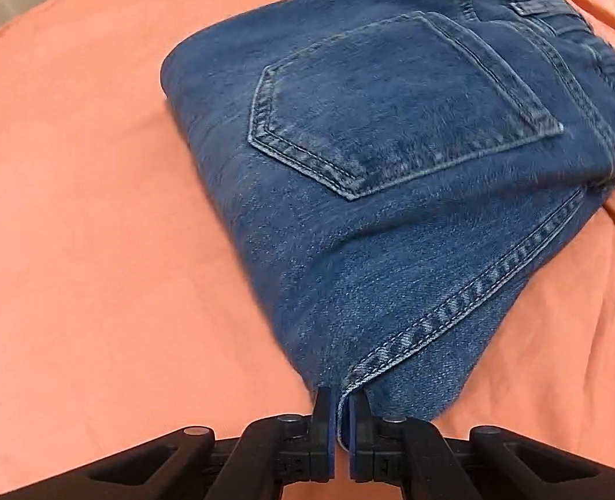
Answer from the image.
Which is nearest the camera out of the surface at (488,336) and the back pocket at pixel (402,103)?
The surface at (488,336), I think.
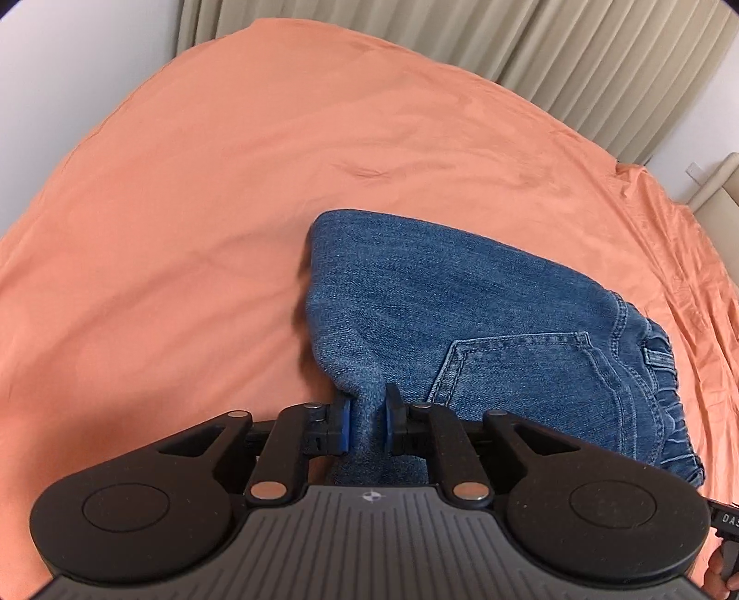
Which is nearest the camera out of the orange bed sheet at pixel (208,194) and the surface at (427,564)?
The surface at (427,564), I think.
